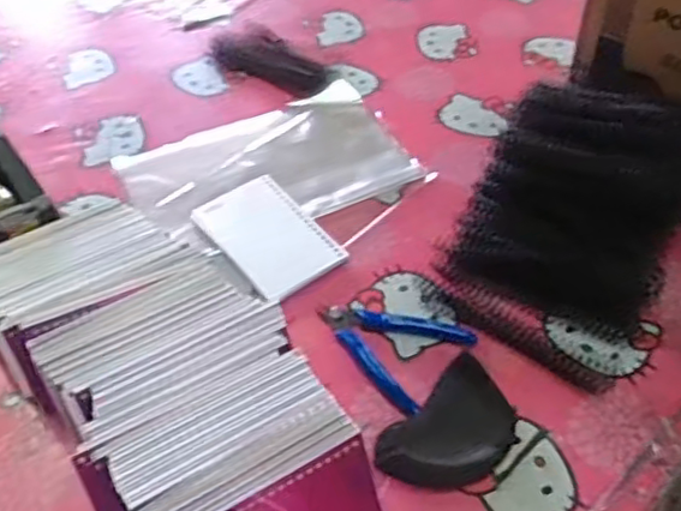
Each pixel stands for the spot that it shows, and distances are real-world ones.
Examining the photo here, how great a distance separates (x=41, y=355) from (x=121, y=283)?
0.071 metres

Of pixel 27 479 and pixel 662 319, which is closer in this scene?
pixel 27 479

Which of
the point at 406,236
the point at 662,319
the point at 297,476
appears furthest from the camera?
the point at 406,236

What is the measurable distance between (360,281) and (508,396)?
0.505ft

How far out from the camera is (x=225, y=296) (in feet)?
1.676

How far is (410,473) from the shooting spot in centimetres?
49.4

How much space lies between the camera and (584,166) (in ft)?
2.055

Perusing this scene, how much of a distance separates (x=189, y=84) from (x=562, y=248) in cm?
45.6

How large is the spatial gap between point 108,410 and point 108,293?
3.61 inches

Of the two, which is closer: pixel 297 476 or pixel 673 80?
pixel 297 476

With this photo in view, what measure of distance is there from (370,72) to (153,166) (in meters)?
0.269

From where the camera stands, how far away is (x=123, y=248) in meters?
0.544

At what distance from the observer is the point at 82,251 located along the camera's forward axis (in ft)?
1.772

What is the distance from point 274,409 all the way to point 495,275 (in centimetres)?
23.9

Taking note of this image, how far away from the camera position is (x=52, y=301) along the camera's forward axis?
0.511 m

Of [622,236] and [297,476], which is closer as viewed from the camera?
[297,476]

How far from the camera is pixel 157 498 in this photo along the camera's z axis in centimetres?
42.1

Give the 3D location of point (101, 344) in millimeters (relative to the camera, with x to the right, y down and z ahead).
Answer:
(-157, 58, 489)

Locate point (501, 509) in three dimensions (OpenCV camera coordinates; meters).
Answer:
(0.105, 0.166, 0.491)

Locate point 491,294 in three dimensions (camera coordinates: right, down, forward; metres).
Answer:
(0.122, 0.031, 0.596)

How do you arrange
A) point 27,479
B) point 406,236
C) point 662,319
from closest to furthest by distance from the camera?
1. point 27,479
2. point 662,319
3. point 406,236

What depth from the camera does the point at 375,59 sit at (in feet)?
2.791

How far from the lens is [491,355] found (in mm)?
567
